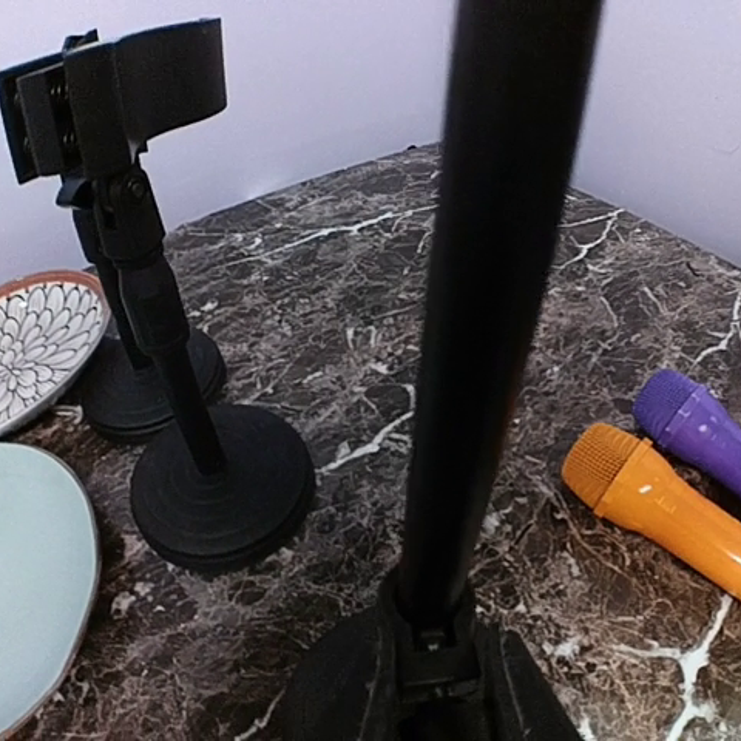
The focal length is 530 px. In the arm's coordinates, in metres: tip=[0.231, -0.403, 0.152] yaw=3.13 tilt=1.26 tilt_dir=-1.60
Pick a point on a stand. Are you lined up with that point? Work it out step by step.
Stand: at (224, 482)
Spot straight below the gripper: (443, 653)
Error right in the picture ≈ -0.107 m
Error up in the picture ≈ 0.125 m
Picture right, in the arm's axes = (cos(yaw), sin(yaw)) = (cos(3.13), sin(3.13)) = (-1.000, 0.012)
Picture up, in the arm's axes = (-sin(yaw), cos(yaw)) = (-0.012, -1.000)
Move = error right * picture right + error up * picture up = -0.107 * (-1.000, 0.012) + 0.125 * (-0.012, -1.000) = (0.105, -0.126) m
Goal = tip + move = (0.231, -0.403) + (0.105, -0.126) = (0.336, -0.529) m
Length of the move = sqrt(0.105^2 + (-0.126)^2) = 0.164 m
Lined up (within 0.02 m)? 0.164 >= 0.02, so no
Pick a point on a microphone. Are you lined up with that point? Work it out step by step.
Microphone: at (622, 479)
Spot straight below the gripper: (443, 653)
Error right in the picture ≈ 0.098 m
Error up in the picture ≈ 0.116 m
Picture right, in the arm's axes = (cos(yaw), sin(yaw)) = (cos(3.13), sin(3.13)) = (-1.000, 0.012)
Picture up, in the arm's axes = (-sin(yaw), cos(yaw)) = (-0.012, -1.000)
Move = error right * picture right + error up * picture up = 0.098 * (-1.000, 0.012) + 0.116 * (-0.012, -1.000) = (-0.099, -0.115) m
Goal = tip + move = (0.231, -0.403) + (-0.099, -0.115) = (0.132, -0.518) m
Length of the move = sqrt((-0.099)^2 + (-0.115)^2) = 0.152 m
Lined up (within 0.02 m)? 0.152 >= 0.02, so no
